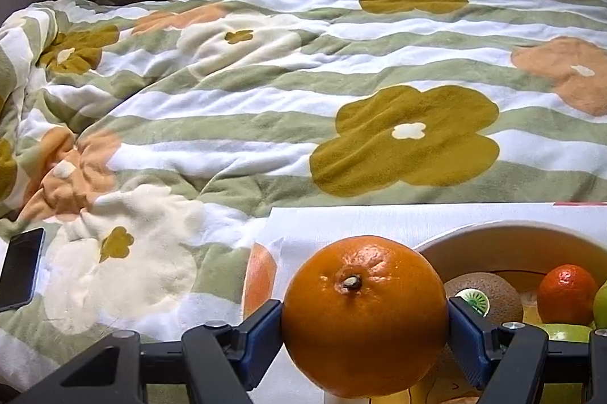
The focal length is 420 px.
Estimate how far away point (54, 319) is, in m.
0.411
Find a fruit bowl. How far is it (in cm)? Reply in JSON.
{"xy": [519, 252], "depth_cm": 23.0}
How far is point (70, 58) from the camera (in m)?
0.740
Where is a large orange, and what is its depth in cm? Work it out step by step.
Position in the image: (365, 315)
Opposite edges: (281, 325), (446, 308)
Apparent size = sqrt((446 - 281)**2 + (325 - 308)**2) = 166 px
Actual size ~ 5.2 cm
Depth = focal length * actual size / apparent size = 420 * 5.2 / 166 = 13.2 cm
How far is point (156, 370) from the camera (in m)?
0.087
